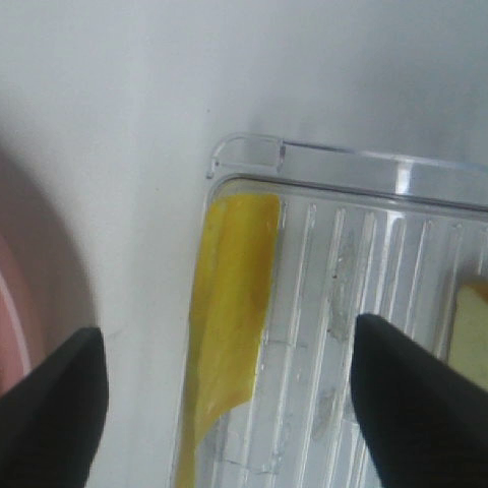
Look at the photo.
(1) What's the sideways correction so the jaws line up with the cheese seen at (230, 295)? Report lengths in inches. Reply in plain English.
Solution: Close to 0.2 inches right.
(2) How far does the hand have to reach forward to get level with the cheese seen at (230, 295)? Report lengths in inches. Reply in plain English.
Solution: Looks like 2.5 inches.
